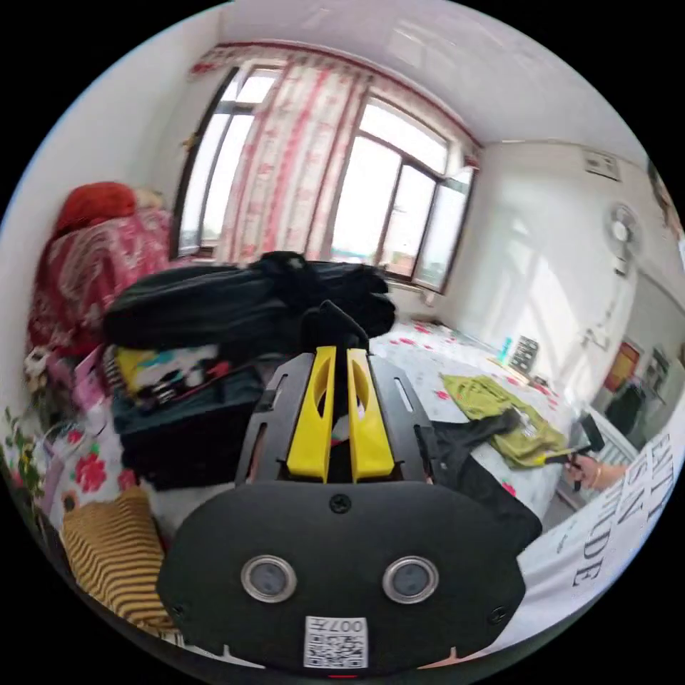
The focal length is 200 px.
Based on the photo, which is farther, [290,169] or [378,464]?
[290,169]

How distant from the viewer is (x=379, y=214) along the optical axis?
1730 mm

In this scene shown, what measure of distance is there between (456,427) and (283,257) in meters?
0.76

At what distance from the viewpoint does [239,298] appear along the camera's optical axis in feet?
0.95

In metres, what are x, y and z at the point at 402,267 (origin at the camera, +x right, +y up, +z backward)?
(0.654, 0.884, -2.074)

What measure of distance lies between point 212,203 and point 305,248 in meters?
0.89

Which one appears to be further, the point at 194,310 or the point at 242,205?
the point at 242,205

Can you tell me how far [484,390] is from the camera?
0.92 meters

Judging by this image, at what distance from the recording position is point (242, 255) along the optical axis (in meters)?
1.33

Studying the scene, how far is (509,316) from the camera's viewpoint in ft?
4.88

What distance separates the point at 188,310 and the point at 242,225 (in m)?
1.42

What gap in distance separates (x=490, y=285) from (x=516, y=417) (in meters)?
1.47

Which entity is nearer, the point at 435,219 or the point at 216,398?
the point at 216,398

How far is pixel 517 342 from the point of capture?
1389mm

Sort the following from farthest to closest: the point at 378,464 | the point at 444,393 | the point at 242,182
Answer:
the point at 242,182 > the point at 444,393 > the point at 378,464

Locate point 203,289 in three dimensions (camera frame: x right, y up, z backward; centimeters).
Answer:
(-20.4, 8.5, -24.3)

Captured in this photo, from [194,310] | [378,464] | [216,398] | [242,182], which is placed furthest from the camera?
[242,182]

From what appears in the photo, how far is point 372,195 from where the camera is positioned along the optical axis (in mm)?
1617

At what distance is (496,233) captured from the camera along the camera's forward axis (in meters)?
1.46

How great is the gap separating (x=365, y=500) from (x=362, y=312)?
41.0 centimetres

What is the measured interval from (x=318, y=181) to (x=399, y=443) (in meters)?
1.85

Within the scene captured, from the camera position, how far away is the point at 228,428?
337 millimetres

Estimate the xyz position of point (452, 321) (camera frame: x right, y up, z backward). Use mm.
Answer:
(1217, 293, -2044)
